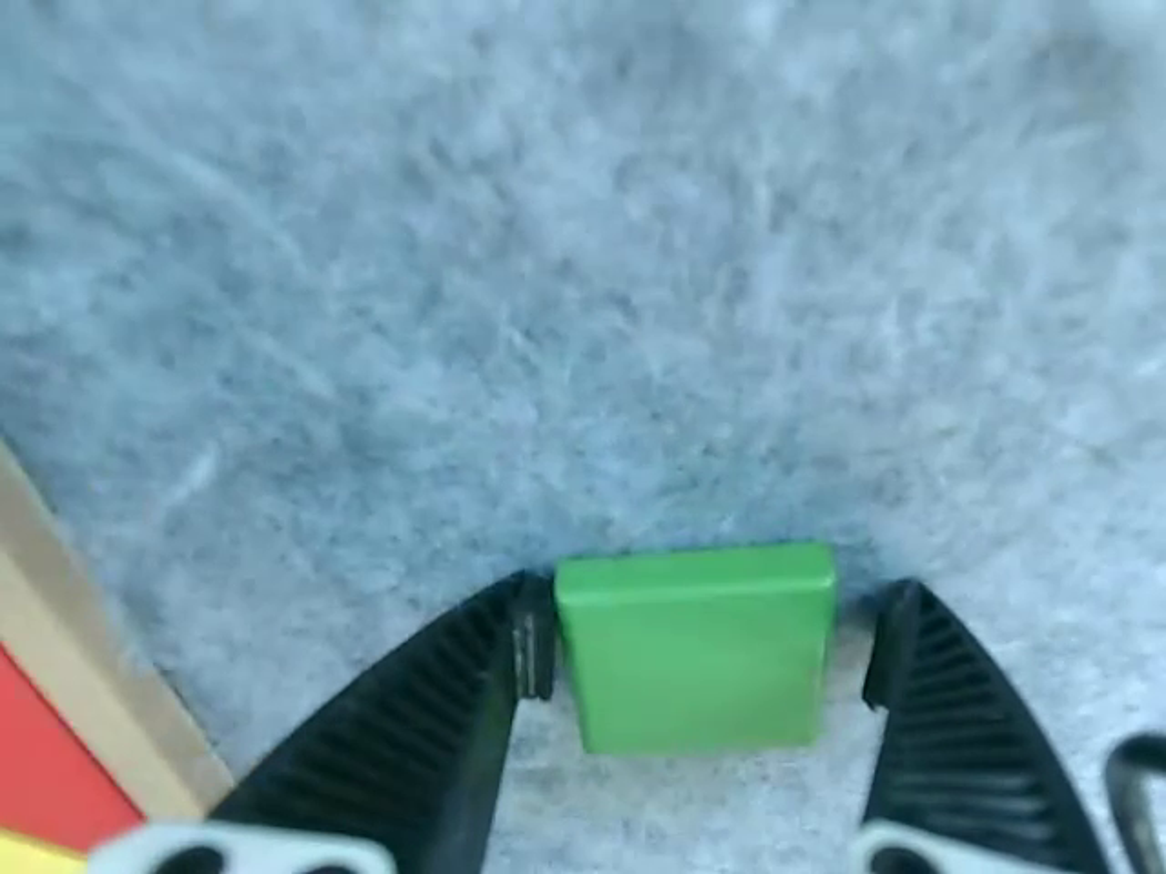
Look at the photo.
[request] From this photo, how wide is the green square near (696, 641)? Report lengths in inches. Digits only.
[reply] 1.4
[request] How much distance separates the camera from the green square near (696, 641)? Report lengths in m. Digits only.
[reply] 0.108
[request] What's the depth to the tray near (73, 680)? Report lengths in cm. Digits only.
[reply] 11.3
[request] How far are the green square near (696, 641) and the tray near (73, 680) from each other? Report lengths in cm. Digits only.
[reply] 8.5
